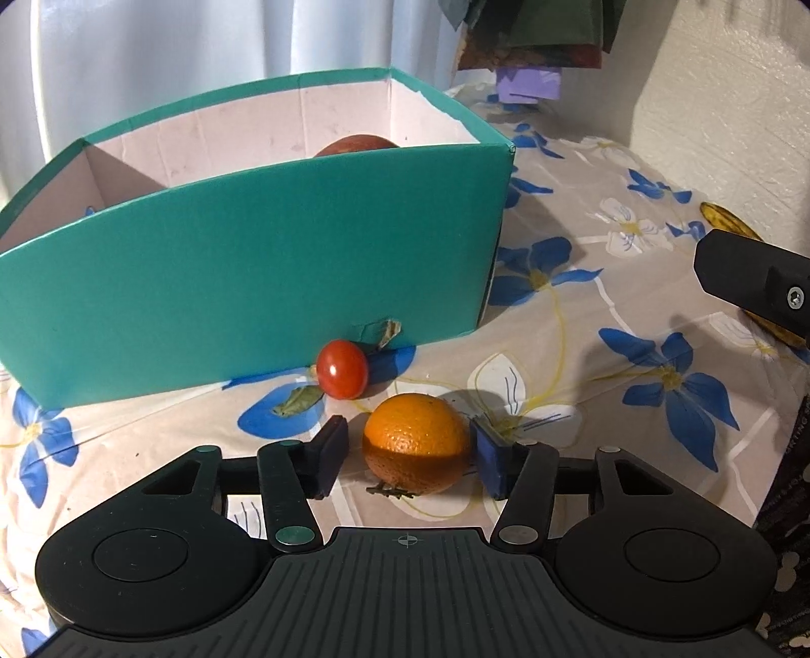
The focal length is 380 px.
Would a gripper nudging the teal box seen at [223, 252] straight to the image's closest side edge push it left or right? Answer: left
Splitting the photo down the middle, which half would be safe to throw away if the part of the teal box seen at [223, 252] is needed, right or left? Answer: right
